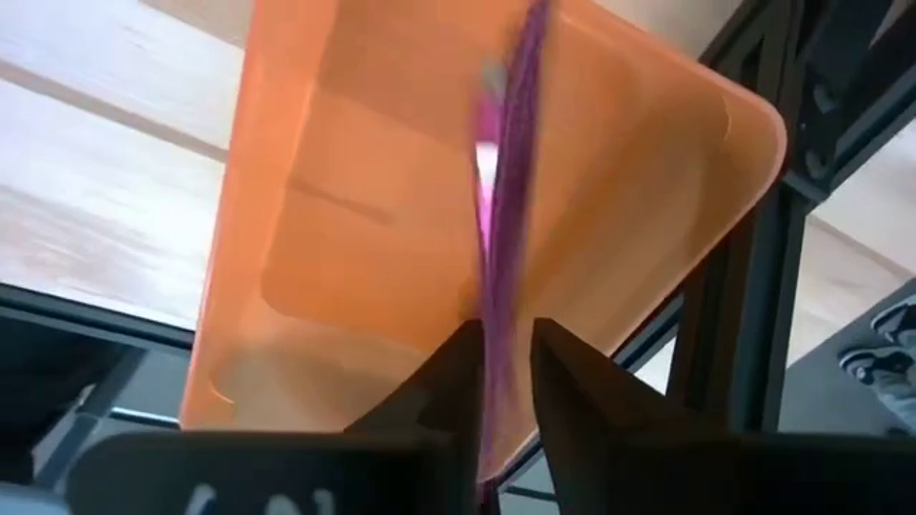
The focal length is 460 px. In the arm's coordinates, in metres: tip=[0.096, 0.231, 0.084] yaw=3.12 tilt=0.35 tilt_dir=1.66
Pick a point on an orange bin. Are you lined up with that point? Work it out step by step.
Orange bin: pixel (358, 272)
Spot straight below the gripper: (480, 147)
Offset right in the image ≈ -0.057 m
Offset up in the image ≈ -0.062 m
Image right, in the arm's axes = (cos(yaw), sin(yaw)) = (cos(3.12), sin(3.12)) = (-1.000, 0.022)
Image up, in the arm's axes = (-sin(yaw), cos(yaw)) = (-0.022, -1.000)
Move = offset right × image right + offset up × image up = -0.057 × (-1.000, 0.022) + (-0.062) × (-0.022, -1.000) = (0.058, 0.061) m
New position = tip + move = (0.096, 0.231) + (0.058, 0.061) = (0.154, 0.292) m
Distance to move = √(0.058² + 0.061²) = 0.084 m
Lined up (within 0.02 m)? 0.084 ≥ 0.02, so no
